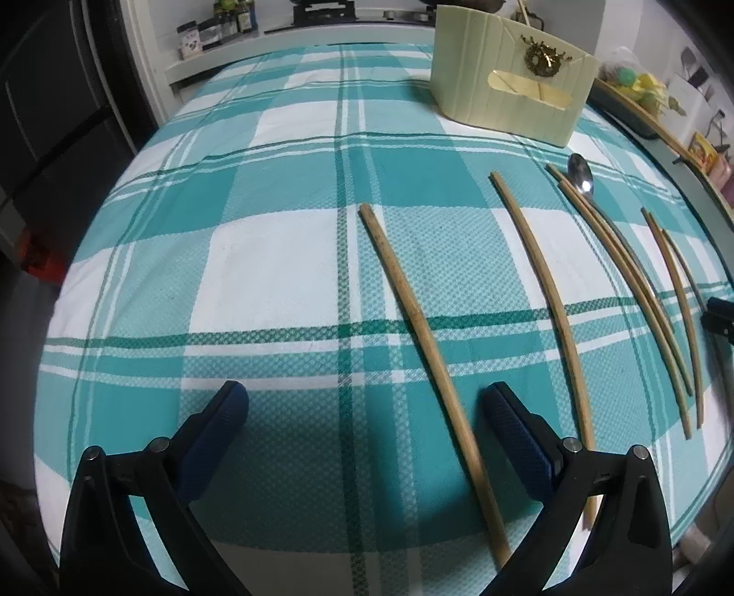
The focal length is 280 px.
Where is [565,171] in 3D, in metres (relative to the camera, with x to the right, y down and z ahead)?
(0.191, -0.126, 0.197)

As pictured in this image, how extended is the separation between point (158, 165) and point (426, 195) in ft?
0.848

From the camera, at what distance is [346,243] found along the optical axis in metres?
0.147

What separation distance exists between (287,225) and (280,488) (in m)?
0.134

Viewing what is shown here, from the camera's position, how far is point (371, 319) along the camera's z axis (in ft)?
0.409

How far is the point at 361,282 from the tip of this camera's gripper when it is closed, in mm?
45

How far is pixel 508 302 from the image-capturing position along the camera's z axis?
0.129 metres

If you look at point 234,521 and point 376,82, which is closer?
point 234,521

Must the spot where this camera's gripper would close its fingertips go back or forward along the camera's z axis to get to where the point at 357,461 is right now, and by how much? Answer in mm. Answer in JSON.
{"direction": "back", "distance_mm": 34}

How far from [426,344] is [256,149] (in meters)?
0.205

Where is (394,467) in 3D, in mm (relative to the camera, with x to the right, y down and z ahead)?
(11, 62, 95)

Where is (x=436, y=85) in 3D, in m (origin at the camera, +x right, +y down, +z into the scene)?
(0.079, -0.239, 0.234)

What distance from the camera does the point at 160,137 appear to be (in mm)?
244

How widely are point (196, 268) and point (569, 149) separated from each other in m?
0.374

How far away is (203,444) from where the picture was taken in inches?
2.79

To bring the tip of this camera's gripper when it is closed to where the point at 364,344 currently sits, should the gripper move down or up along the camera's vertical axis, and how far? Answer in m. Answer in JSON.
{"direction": "up", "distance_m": 0.018}

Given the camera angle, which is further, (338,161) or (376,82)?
(376,82)

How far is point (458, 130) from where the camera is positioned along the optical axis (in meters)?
0.215

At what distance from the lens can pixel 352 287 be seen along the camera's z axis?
0.438 ft

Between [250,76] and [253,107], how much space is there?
0.199 m

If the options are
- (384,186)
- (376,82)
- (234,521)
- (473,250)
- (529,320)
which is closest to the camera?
(234,521)

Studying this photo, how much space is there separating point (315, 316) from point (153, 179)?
0.226m

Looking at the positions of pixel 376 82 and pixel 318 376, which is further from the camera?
pixel 376 82

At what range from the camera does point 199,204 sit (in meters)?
0.168

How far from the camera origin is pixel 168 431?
0.320ft

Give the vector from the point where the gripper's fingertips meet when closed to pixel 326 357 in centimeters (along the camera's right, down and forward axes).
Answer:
(-1.6, -1.2, -1.3)

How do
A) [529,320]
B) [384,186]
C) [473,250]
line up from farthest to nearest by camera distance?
[384,186] > [473,250] > [529,320]
